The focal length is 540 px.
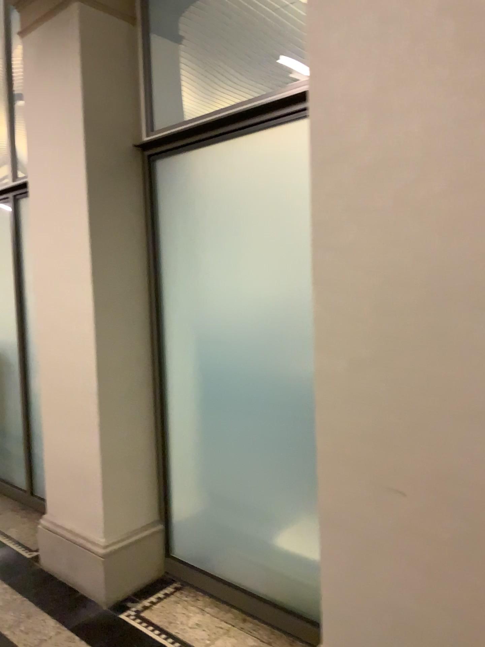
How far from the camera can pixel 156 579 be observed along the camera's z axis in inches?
108

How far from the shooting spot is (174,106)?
2.53m

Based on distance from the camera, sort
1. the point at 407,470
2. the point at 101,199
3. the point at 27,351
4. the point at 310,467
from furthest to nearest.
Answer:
the point at 27,351, the point at 101,199, the point at 310,467, the point at 407,470

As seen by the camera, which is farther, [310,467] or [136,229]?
[136,229]

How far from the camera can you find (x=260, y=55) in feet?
7.19

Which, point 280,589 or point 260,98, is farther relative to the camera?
point 280,589

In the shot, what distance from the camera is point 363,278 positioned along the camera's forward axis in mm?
1560

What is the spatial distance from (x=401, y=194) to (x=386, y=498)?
862mm

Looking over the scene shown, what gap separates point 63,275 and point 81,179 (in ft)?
1.53

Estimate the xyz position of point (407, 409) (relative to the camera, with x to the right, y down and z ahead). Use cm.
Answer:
(46, 26, 150)

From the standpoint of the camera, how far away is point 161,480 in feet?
9.28

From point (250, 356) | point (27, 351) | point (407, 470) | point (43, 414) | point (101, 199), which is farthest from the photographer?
point (27, 351)

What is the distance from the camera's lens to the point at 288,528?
2.25 metres

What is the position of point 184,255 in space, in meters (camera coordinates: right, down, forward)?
(-0.27, -0.29, 2.57)

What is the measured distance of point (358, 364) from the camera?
5.23 feet

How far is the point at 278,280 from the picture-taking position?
2.21 meters

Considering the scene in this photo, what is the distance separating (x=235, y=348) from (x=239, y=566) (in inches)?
39.4

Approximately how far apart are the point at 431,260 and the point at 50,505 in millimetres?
2413

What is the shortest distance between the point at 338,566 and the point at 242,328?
1036 mm

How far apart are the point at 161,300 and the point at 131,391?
1.59 feet

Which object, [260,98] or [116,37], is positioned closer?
[260,98]

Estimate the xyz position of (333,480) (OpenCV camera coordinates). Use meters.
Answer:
(0.29, 0.51, 1.68)

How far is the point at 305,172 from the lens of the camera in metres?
2.06
